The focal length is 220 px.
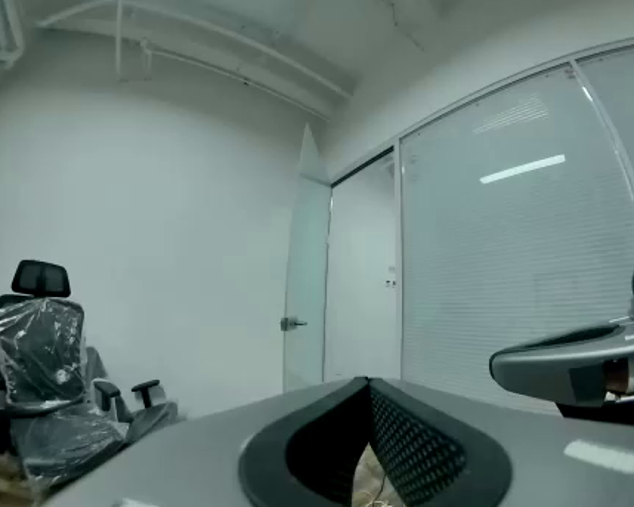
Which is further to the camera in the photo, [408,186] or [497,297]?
[408,186]

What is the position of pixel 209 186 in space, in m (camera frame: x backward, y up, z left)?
(-1.867, 0.567, 0.925)

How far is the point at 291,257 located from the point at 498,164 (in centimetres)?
116.5

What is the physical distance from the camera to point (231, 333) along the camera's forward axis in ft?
5.746

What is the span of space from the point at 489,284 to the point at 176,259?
6.669 feet

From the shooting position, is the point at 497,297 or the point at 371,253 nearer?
the point at 497,297

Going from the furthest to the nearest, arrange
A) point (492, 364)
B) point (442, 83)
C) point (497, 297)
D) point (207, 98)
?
1. point (207, 98)
2. point (442, 83)
3. point (497, 297)
4. point (492, 364)

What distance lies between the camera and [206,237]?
1798mm

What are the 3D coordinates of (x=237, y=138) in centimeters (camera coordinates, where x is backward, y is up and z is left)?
(-205.9, 109.9, 78.8)

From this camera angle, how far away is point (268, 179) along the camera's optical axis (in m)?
2.173

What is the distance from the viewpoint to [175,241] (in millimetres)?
1663

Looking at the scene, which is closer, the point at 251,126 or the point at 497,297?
the point at 497,297

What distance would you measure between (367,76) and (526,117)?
6.047ft

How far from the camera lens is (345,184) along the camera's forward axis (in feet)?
6.793

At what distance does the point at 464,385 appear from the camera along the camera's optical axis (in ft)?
2.570

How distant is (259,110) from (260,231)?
1333 millimetres

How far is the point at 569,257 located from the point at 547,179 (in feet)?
1.181

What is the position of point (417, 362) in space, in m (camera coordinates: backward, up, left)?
(-1.032, -0.596, -0.528)

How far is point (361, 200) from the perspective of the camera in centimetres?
182.9

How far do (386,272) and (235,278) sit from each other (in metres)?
1.223

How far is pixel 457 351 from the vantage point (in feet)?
2.820

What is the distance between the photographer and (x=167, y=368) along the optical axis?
144.0cm

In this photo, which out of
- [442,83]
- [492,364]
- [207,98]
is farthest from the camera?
[207,98]
